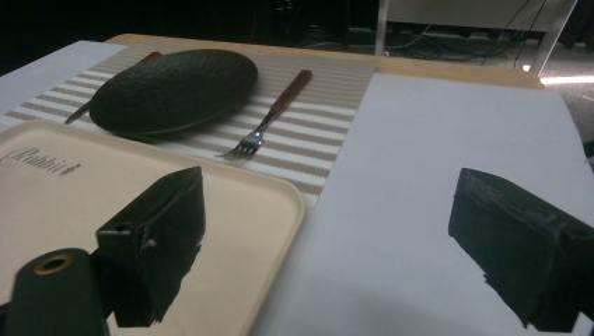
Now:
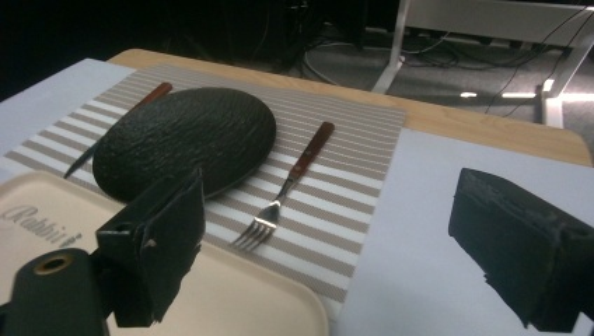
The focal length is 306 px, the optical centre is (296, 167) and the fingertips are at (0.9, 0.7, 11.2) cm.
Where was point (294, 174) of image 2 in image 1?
[275, 109]
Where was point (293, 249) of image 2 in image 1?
[274, 162]
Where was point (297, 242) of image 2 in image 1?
[278, 157]
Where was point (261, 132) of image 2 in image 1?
[244, 79]
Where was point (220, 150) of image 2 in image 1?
[207, 96]
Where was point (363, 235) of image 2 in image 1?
[337, 148]
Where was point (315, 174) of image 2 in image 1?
[293, 108]
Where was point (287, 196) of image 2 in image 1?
[269, 125]
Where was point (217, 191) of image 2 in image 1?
[204, 119]
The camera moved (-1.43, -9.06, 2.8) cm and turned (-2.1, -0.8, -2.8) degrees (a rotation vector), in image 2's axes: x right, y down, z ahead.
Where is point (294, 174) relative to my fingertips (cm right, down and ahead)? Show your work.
In image 1: (275, 109)
Lens distortion: small
Without the rotation = (275, 109) rotated by (2.1, 0.8, 2.8) degrees = (282, 96)
Shift in y = 96 - 174 = -78 px
Pixels from centre = 96 - 167 = -71 px
Depth = (focal length * move down - pixels from centre * move ahead) / shift = (306 * (-9.06) - (-71) * 2.8) / (-78) = (-2772.36 - (-198.8)) / (-78) = -2573.56 / (-78) = 33.0 cm
Right of the camera = (x - centre x) * depth / focal length = (294 - 296) * 33.0 / 306 = -0.2 cm
Down from the camera = (y - centre y) * depth / focal length = (174 - 167) * 33.0 / 306 = 0.8 cm
Offset = (right, down, depth) - fingertips = (-0.2, 0.8, 33.0) - (0.9, 0.7, 11.2) = (-1.1, 0.1, 21.8) cm
Between the fingers? no
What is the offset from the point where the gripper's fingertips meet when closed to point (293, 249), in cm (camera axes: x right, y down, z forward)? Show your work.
In image 1: (274, 162)
Lens distortion: small
Without the rotation = (274, 162) rotated by (2.1, 0.8, 2.8) degrees = (279, 150)
Shift in y = 150 - 249 = -99 px
Pixels from centre = 150 - 167 = -17 px
Depth = (focal length * move down - pixels from centre * move ahead) / shift = (306 * (-9.06) - (-17) * 2.8) / (-99) = (-2772.36 - (-47.6)) / (-99) = -2724.76 / (-99) = 27.5 cm
Right of the camera = (x - centre x) * depth / focal length = (293 - 296) * 27.5 / 306 = -0.3 cm
Down from the camera = (y - centre y) * depth / focal length = (249 - 167) * 27.5 / 306 = 7.4 cm
Offset = (right, down, depth) - fingertips = (-0.3, 7.4, 27.5) - (0.9, 0.7, 11.2) = (-1.2, 6.7, 16.3) cm
Between the fingers? no
